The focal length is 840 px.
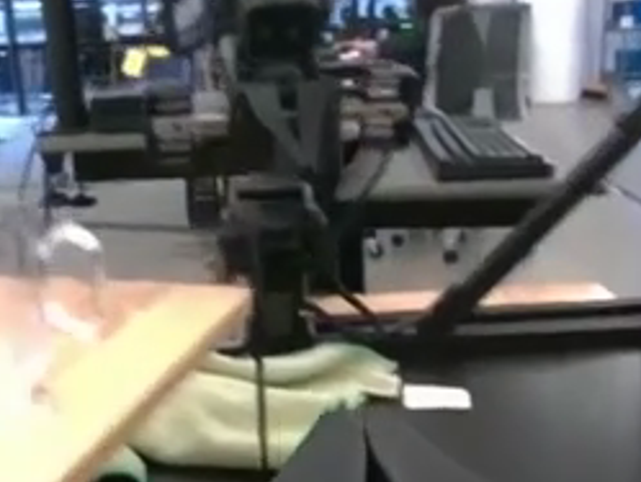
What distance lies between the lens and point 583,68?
5.034m

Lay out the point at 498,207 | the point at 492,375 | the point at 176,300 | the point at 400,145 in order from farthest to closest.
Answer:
the point at 498,207, the point at 492,375, the point at 400,145, the point at 176,300

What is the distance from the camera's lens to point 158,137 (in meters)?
0.551

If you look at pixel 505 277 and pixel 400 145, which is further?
pixel 505 277

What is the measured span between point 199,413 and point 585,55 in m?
4.867

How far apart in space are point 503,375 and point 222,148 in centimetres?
31.8

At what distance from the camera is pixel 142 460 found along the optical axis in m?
0.585

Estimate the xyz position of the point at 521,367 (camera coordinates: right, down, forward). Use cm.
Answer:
(17.2, 10.9, 71.9)

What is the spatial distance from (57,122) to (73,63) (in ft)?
0.299

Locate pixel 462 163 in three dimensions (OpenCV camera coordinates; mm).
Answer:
(195, -105, 1182)

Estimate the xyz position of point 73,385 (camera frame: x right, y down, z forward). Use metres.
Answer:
(-0.112, 0.065, 0.369)

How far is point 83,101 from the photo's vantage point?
126.8 cm

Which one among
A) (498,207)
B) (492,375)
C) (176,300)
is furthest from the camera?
(498,207)

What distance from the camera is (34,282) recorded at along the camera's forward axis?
0.336m

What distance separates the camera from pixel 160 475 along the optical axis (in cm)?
56.5

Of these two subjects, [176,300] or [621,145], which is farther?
[621,145]

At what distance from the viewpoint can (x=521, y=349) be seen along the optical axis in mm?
756

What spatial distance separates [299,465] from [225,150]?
0.472 meters

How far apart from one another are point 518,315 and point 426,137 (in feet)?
2.007

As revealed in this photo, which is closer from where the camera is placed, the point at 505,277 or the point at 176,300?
the point at 176,300

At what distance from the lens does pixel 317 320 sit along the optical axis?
2.597 ft

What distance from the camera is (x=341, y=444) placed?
9.2 cm

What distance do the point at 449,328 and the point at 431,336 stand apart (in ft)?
0.061
